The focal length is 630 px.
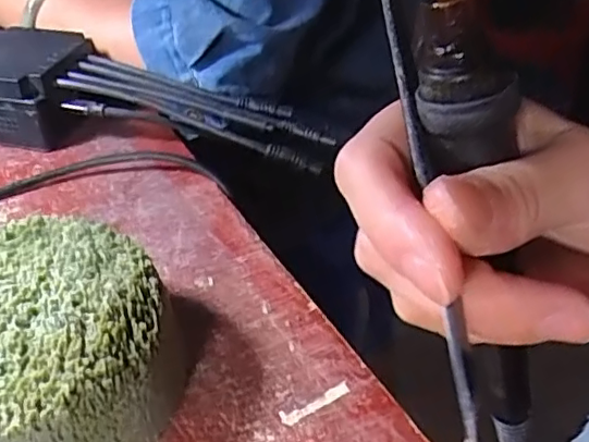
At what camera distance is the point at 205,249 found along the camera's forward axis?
11.93 inches

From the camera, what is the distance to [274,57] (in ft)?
1.282

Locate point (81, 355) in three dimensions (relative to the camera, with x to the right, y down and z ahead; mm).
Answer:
(-69, 43, 196)

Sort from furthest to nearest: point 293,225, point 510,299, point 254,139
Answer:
point 293,225, point 254,139, point 510,299

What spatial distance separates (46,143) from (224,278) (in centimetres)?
16.3

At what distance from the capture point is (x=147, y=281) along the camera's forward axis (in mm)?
225

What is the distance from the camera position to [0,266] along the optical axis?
22.5 cm

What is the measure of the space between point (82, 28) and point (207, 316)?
0.236m

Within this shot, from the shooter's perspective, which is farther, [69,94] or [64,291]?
[69,94]

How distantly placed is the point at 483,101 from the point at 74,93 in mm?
282

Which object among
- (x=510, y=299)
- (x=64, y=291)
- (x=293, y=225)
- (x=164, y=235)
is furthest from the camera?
(x=293, y=225)

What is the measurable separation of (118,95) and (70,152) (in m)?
0.048

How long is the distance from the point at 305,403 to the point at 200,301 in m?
0.068

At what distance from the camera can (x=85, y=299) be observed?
0.212 m

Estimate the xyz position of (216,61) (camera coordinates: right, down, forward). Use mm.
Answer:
(-48, -97, 375)

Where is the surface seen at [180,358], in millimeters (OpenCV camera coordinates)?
(-46, 55, 248)

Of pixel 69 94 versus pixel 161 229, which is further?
pixel 69 94

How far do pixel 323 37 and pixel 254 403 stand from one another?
31.2cm

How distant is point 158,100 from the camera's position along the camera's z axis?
0.368m

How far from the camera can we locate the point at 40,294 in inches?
8.49

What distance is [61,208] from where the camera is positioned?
0.330 m

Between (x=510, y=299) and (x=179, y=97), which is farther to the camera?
(x=179, y=97)

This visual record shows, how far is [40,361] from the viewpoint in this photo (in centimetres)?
19.4
